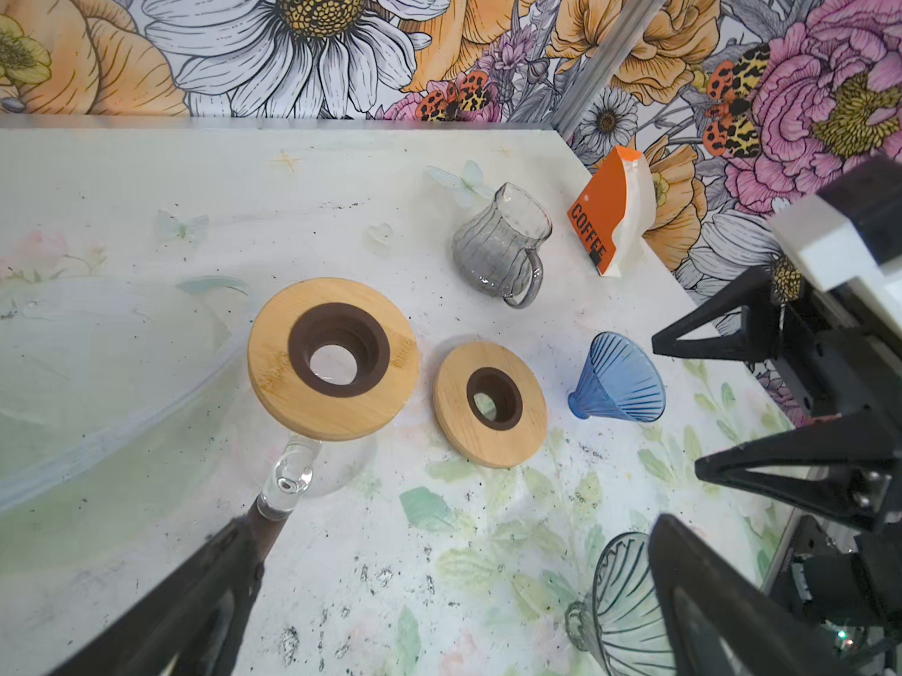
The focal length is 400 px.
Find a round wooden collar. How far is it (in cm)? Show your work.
Location: (329, 310)
Endpoints: (248, 359), (419, 359)
Apparent size = 419 - 248 = 171 px
Physical size ~ 9.8 cm
Distance = focal length * physical size / apparent size = 400 * 9.8 / 171 = 22.9 cm
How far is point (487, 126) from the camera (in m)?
0.751
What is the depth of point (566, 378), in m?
0.485
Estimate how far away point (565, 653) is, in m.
0.324
